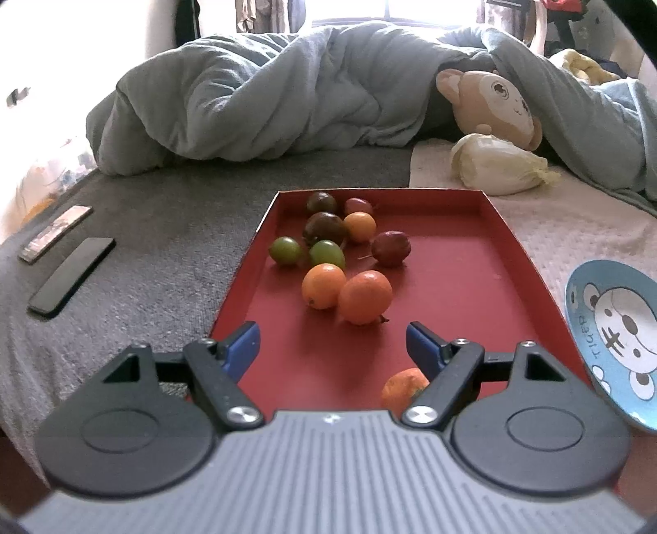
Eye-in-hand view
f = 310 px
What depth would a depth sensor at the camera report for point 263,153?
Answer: 46.8 cm
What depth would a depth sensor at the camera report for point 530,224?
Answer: 31.6 cm
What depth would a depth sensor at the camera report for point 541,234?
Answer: 30.2 cm
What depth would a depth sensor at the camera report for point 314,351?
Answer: 20.5 cm
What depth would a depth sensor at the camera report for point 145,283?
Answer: 26.5 cm
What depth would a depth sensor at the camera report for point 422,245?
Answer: 29.0 cm
